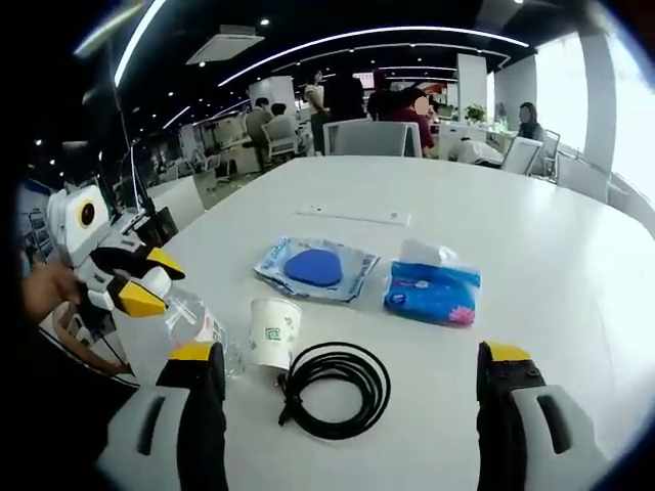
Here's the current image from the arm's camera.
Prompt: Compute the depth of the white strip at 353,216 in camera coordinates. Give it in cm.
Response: The depth is 53.4 cm.

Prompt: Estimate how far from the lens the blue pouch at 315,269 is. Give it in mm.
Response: The depth is 373 mm.

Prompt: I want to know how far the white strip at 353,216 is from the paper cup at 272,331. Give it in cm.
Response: Somewhere around 36.9 cm.

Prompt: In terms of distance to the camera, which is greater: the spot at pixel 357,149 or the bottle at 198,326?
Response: My answer is the spot at pixel 357,149.

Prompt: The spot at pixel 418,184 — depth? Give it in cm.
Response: The spot at pixel 418,184 sits about 66.5 cm away.

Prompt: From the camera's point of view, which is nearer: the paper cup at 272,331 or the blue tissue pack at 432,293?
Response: The paper cup is closer.

